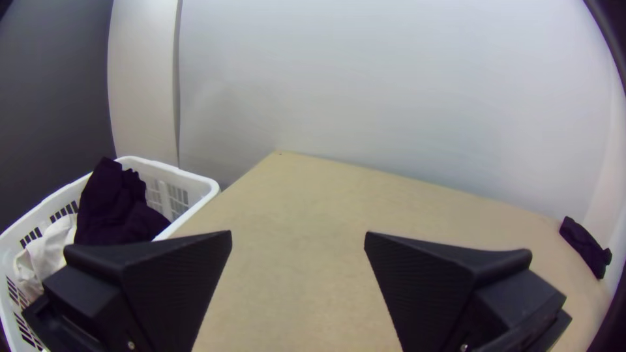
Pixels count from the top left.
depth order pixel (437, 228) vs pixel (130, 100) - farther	Pixel (130, 100)
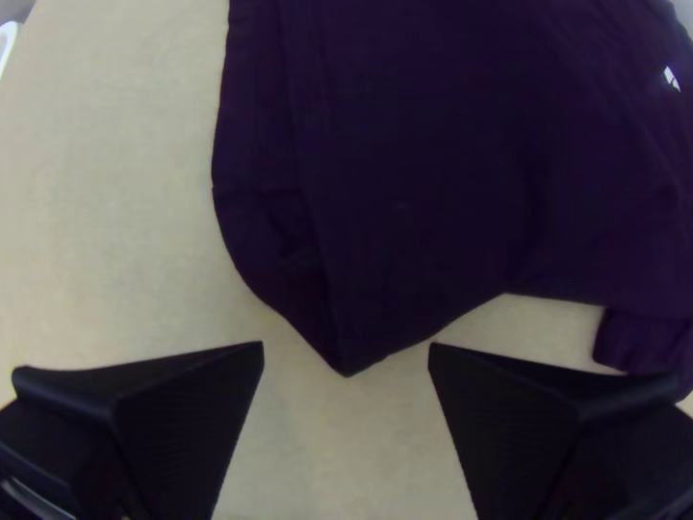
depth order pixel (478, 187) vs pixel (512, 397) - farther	Pixel (478, 187)
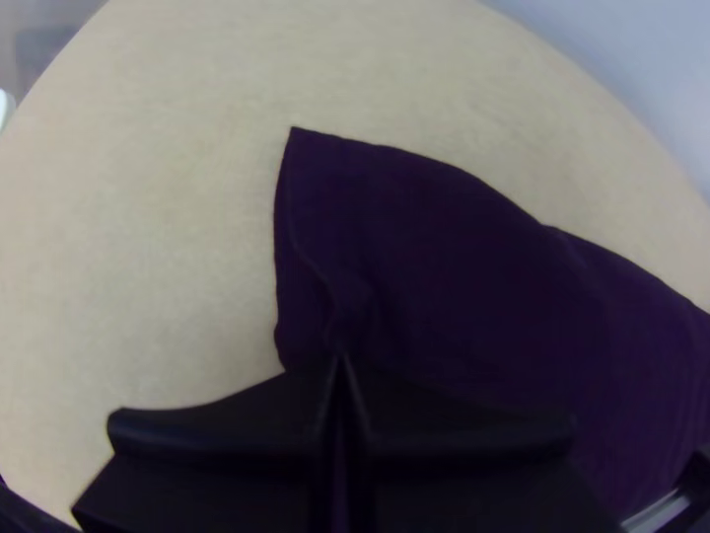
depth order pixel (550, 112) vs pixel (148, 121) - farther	Pixel (550, 112)
